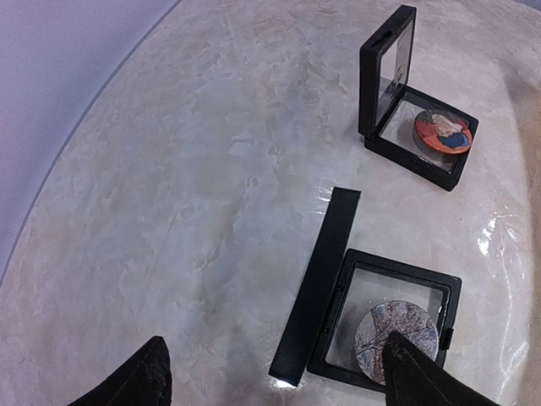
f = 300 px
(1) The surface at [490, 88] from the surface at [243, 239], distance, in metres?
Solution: Around 0.254 metres.
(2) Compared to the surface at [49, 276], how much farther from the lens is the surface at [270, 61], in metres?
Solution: Around 0.066 metres.
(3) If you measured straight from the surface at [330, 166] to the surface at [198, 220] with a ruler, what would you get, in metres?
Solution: Around 0.095 metres.
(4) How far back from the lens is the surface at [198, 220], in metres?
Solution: Around 0.193 metres.
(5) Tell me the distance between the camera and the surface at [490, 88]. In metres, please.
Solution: Around 0.208 metres.
